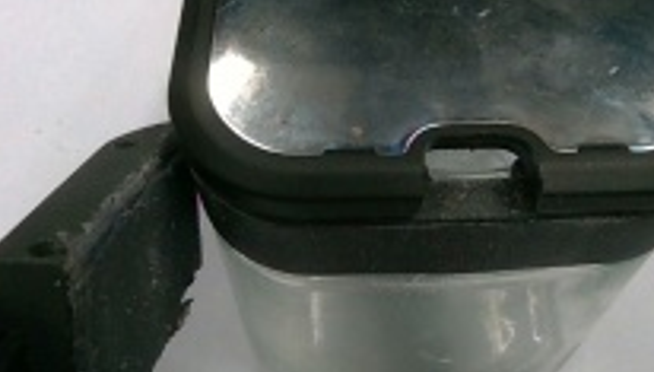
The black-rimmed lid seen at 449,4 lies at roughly 79 millimetres from the camera.
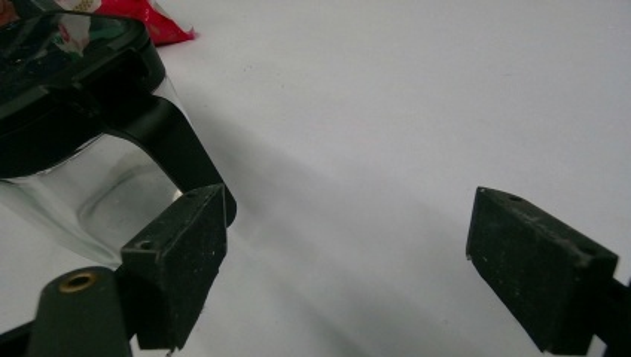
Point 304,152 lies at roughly 191 millimetres from the camera.
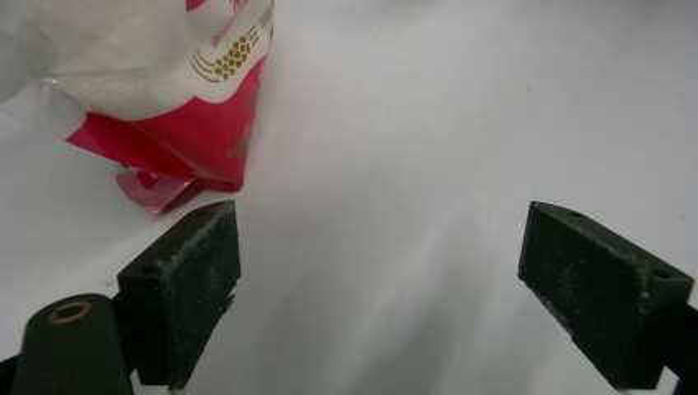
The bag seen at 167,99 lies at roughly 90 millimetres from the camera.
